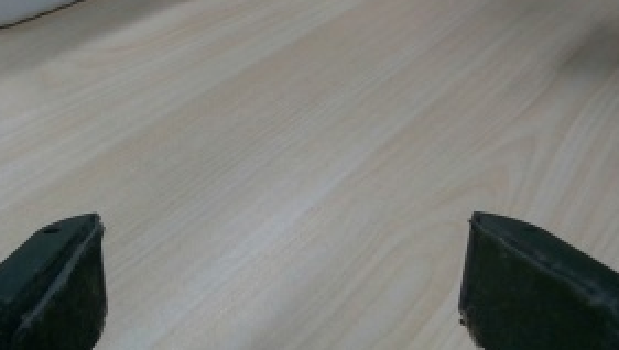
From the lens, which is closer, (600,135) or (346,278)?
(346,278)

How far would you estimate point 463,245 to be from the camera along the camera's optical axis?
0.201 m

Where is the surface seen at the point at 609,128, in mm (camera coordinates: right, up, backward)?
(153, 23, -270)

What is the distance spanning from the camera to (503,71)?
0.290 m

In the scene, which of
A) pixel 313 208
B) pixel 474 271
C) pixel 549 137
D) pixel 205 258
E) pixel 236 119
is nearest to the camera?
pixel 474 271

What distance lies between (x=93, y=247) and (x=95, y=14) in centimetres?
21.8

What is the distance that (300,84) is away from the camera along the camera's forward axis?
0.821ft

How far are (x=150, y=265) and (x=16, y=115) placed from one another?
4.00 inches

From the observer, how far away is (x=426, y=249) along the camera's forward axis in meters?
0.196

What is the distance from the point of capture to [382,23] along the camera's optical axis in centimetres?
30.3

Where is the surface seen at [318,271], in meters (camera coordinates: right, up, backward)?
(0.003, -0.037, -0.180)

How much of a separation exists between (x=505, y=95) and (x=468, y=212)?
92 mm

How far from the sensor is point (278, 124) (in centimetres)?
22.8

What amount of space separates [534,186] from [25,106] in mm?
235

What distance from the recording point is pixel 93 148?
0.198 metres

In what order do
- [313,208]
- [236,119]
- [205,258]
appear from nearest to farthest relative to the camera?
[205,258] < [313,208] < [236,119]

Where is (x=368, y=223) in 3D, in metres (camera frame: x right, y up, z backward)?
(0.024, -0.020, -0.200)

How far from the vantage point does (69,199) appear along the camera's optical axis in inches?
7.04

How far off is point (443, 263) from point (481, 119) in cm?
9.5

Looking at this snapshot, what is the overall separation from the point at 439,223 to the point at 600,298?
0.137m

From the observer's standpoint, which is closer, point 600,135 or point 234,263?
point 234,263

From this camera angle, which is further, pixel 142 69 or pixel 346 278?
pixel 142 69

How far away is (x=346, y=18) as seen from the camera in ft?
0.981
